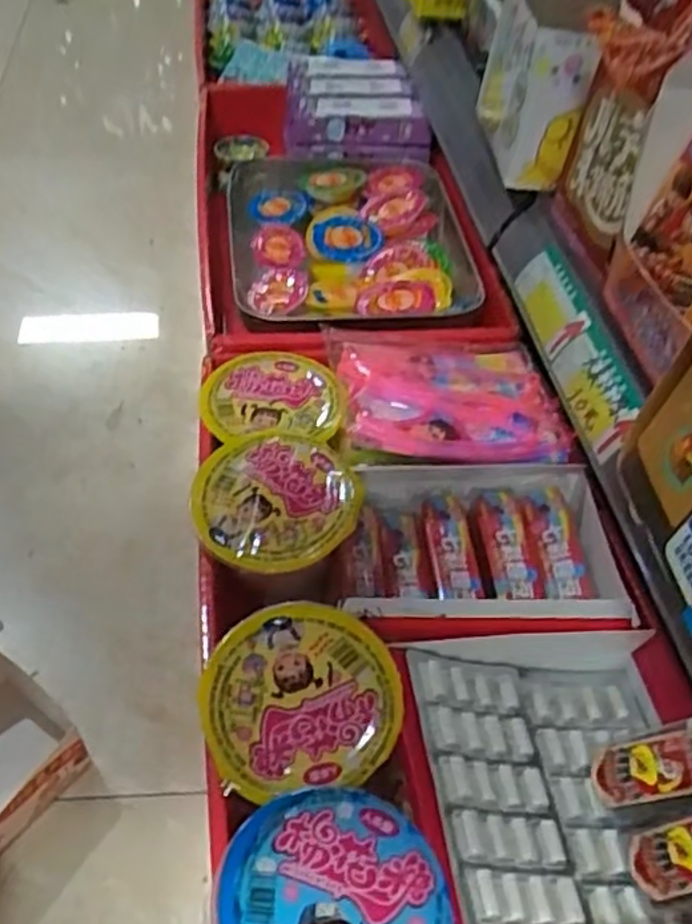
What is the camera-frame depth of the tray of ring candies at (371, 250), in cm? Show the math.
Edges: (229, 242), (464, 235)
Physical size across the line of sight ≈ 20.5 cm
Size in pixels = √((464 - 229)² + (242 - 235)²) = 235 px
Focal length ≈ 790 px
Depth = focal length · physical size / size in pixels = 790 · 20.5 / 235 = 68.9 cm
